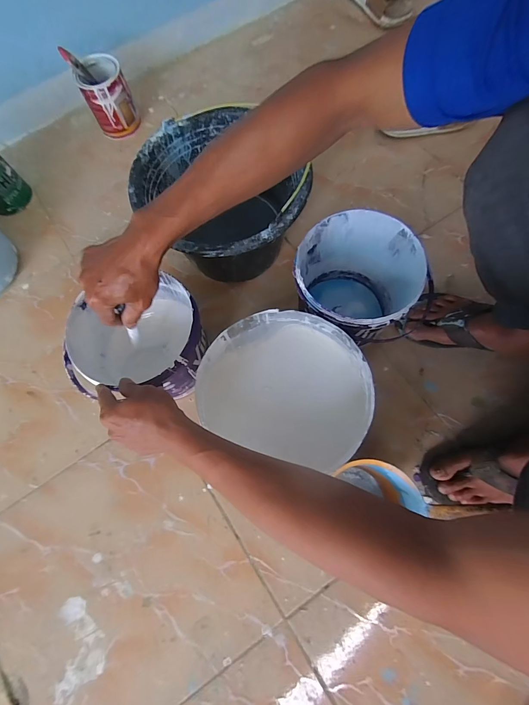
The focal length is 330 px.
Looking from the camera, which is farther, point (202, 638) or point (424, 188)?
point (424, 188)

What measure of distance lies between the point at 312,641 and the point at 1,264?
2.868ft

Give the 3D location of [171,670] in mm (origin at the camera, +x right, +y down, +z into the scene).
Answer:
(-141, 480, 493)

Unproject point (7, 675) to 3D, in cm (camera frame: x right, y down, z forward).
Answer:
(-39.5, 49.7, 50.3)

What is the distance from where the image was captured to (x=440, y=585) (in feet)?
0.626

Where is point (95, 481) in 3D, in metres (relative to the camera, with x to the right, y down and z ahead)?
(-0.300, 0.229, 0.581)

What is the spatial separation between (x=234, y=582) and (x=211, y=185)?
0.571 m

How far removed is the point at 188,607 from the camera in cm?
51.9

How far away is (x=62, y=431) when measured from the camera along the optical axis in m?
0.609

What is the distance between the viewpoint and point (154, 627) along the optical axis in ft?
1.680

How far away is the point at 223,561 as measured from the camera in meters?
0.535

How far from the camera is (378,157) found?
0.750m

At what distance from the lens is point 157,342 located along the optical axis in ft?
1.870

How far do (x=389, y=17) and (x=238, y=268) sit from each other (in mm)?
829

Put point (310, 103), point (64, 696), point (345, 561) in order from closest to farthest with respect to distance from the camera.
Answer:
point (345, 561)
point (310, 103)
point (64, 696)

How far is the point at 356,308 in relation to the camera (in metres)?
0.639

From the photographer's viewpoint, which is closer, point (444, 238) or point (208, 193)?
point (208, 193)

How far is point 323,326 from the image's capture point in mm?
475

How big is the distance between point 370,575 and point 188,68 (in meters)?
1.137

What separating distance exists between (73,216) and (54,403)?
42.3 cm

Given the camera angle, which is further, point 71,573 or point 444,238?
point 444,238

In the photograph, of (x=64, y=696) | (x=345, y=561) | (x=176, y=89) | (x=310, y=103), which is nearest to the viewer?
(x=345, y=561)

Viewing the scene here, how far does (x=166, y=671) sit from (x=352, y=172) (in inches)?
39.04
